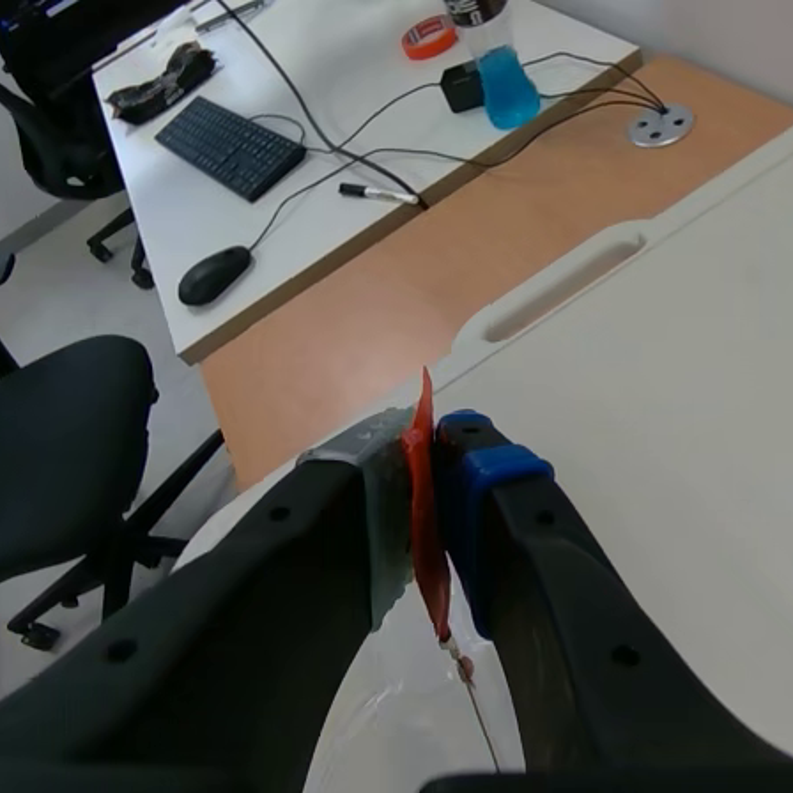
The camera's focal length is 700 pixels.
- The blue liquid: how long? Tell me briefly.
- Somewhere around 9.0 centimeters.
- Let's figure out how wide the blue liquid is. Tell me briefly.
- Around 5.6 centimeters, I'd say.
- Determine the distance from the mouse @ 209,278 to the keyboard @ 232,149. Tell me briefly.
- Straight line: 31.5 centimeters.
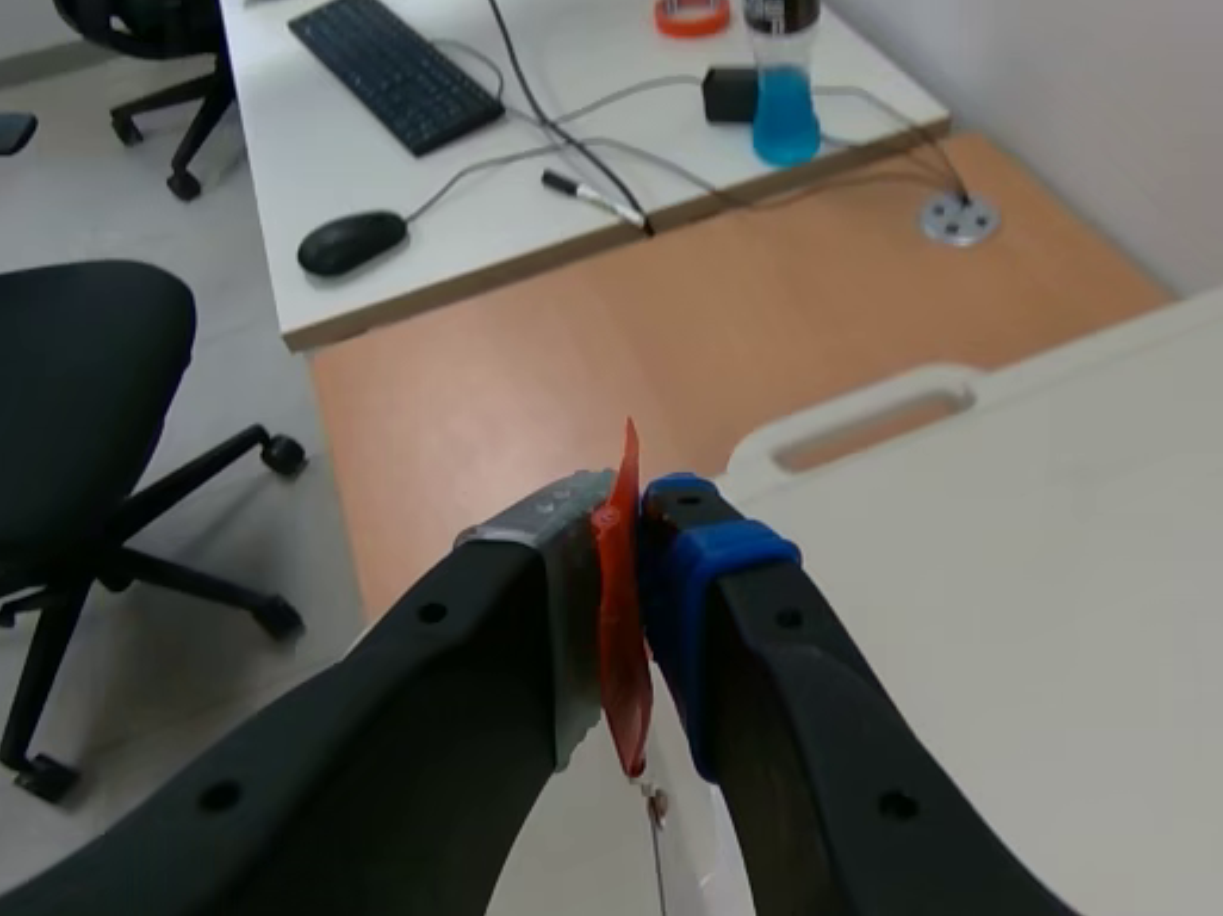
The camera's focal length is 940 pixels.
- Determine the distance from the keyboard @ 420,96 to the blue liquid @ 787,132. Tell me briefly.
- Straight line: 43.0 centimeters.
